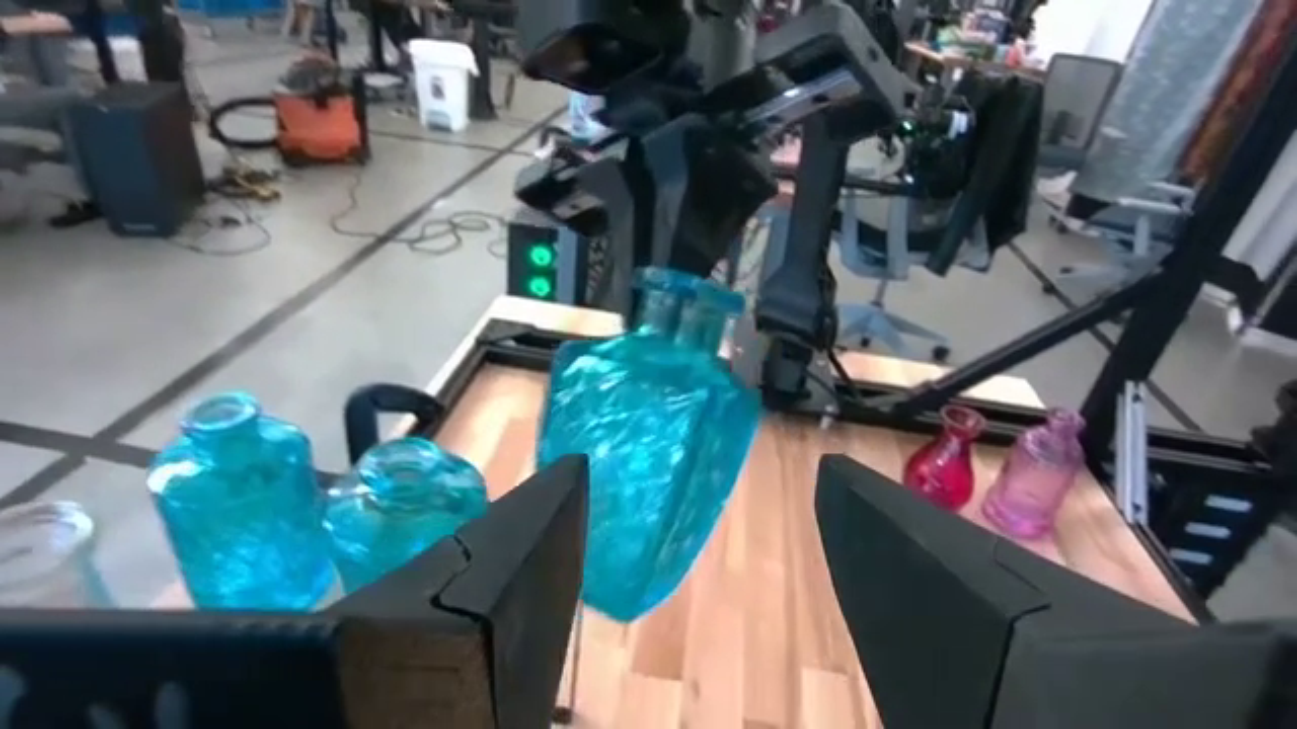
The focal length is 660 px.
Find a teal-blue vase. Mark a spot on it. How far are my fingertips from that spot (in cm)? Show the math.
Where the fingertips would meet: at (713, 484), depth ≈ 11.0 cm
Teal-blue vase: at (651, 408), depth ≈ 22.3 cm
Forward = object depth - fingertip depth = 22.3 - 11.0 = 11.3 cm
Right of the fingertips ≈ -1.0 cm
Down from the fingertips ≈ -0.6 cm
Straight-line distance = sqrt(forward^2 + right^2 + down^2) = sqrt(11.3^2 + (-1.0)^2 + (-0.6)^2) = 11.4 cm
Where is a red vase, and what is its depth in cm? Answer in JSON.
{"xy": [939, 466], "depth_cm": 65.1}
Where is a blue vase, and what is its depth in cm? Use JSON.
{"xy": [232, 476], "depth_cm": 27.6}
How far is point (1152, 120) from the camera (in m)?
4.221
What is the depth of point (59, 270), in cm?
262.3
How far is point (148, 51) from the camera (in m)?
3.536
